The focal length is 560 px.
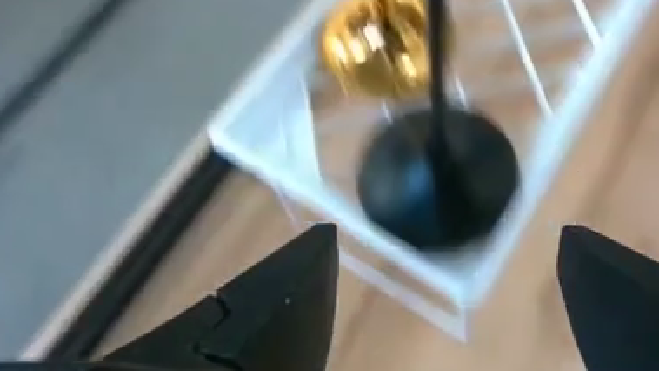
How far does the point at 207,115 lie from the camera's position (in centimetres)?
148.2

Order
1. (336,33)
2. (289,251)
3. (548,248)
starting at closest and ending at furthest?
(289,251) → (336,33) → (548,248)

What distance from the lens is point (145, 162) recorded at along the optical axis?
1.46 metres

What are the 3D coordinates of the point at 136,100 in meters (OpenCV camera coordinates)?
(-0.502, -0.228, 1.544)

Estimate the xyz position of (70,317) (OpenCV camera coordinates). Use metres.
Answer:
(-0.171, 0.087, 0.405)

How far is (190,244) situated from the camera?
0.43 meters

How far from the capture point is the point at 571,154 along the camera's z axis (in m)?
0.40

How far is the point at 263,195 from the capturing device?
0.44m

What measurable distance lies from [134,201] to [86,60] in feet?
1.59

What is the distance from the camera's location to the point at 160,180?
1.43 meters

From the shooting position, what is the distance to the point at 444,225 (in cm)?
24.4

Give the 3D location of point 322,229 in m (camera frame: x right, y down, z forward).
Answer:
(-0.001, 0.008, 0.105)

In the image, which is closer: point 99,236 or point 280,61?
point 280,61

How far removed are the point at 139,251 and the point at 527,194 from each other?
28.3 centimetres

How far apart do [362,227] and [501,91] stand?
0.760 ft

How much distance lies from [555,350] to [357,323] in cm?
13.1

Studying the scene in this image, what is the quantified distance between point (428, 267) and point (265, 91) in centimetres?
11.8

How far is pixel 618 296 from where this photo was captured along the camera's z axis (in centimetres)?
8.0

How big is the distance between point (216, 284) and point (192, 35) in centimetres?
131.1

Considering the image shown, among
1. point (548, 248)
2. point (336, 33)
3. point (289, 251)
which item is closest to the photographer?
point (289, 251)

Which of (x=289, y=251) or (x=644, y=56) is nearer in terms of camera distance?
(x=289, y=251)

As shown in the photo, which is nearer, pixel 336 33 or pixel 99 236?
pixel 336 33

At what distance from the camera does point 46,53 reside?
65.70 inches
